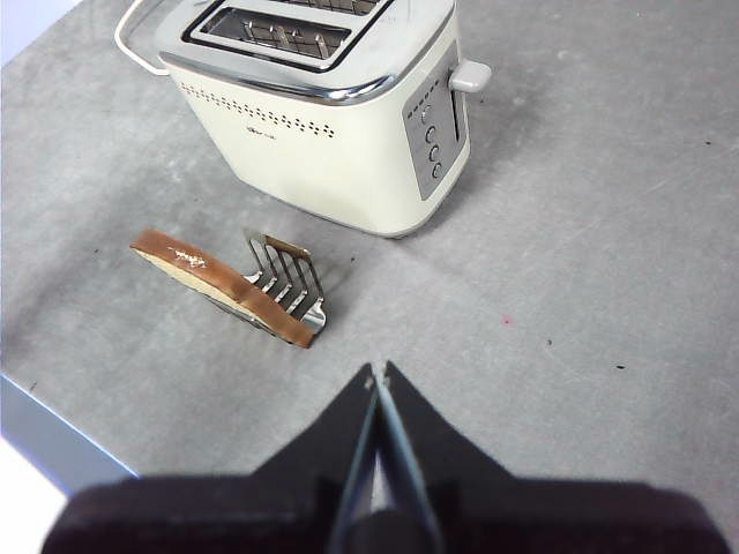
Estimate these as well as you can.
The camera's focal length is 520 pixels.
**Question:** Is the separation between the bread located at <221, 284> and the camera under 20 cm? Write 1 for yes and 0 for no.
**Answer:** 0

**Question:** Do you think the spot at <650, 62> or the spot at <646, 345> is closer to the camera?
**Answer:** the spot at <646, 345>

**Question:** Check whether the spot at <181, 291> lies at a greater depth than the spot at <643, 268>. Write 1 for yes and 0 for no.
**Answer:** 1

**Question:** camera to the spot at <657, 172> distance pls
**Answer:** 47.6 cm

**Question:** Give the depth of the spot at <565, 405> relative to the camera.
**Answer:** 38.7 cm

